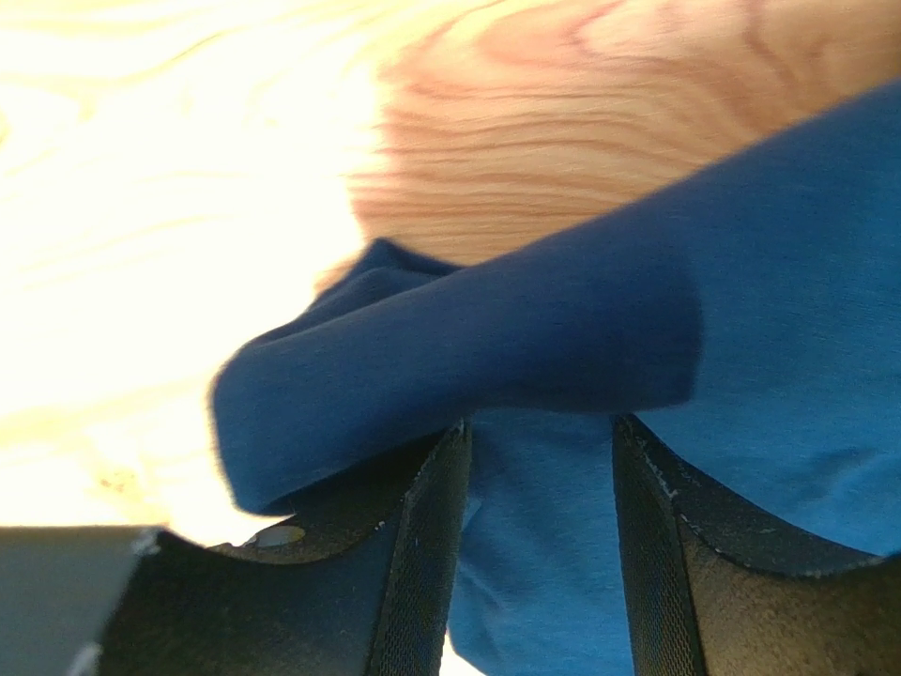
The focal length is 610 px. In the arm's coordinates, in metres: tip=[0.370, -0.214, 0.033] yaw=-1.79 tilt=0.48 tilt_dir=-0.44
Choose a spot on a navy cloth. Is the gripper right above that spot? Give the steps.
Navy cloth: pixel (836, 292)
Where the gripper would land: (531, 378)
Gap right in the image ≈ 0.065 m
Gap up in the image ≈ 0.035 m
Image right, in the arm's axes = (cos(yaw), sin(yaw)) = (cos(-1.79), sin(-1.79)) = (-0.217, -0.976)
Image up, in the arm's axes = (-sin(yaw), cos(yaw)) = (0.976, -0.217)
Move = gap right × image right + gap up × image up = 0.065 × (-0.217, -0.976) + 0.035 × (0.976, -0.217) = (0.020, -0.071) m
Target = tip + move = (0.370, -0.214) + (0.020, -0.071) = (0.390, -0.285) m
Distance to move = √(0.020² + (-0.071)²) = 0.074 m
Lined up (within 0.02 m)? 0.074 ≥ 0.02, so no
